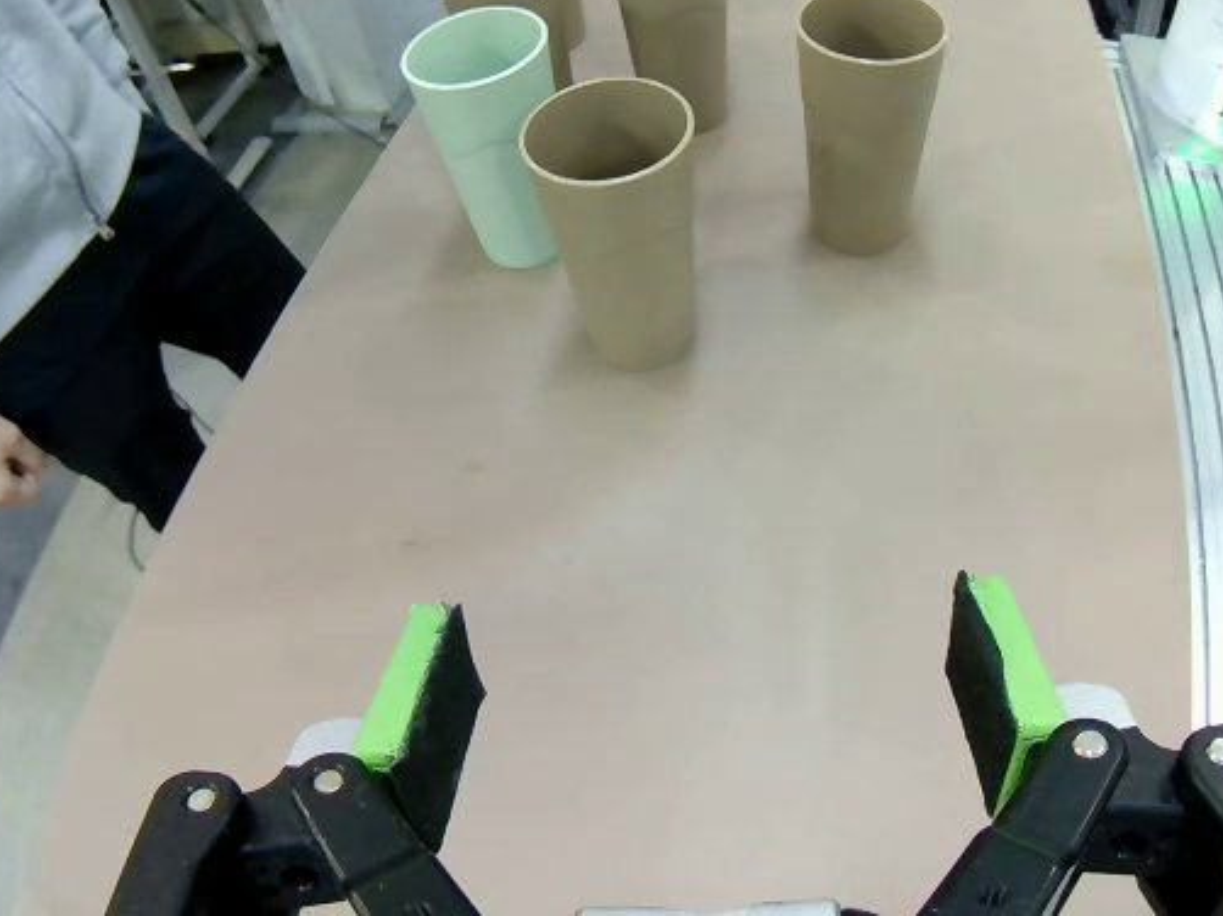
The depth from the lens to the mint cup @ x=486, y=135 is 50.0 cm.
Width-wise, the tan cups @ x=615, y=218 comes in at 7.4 cm.
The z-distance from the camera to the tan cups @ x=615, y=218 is 42.3 cm.
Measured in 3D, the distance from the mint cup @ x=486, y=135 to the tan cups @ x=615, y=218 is 12.5 cm.
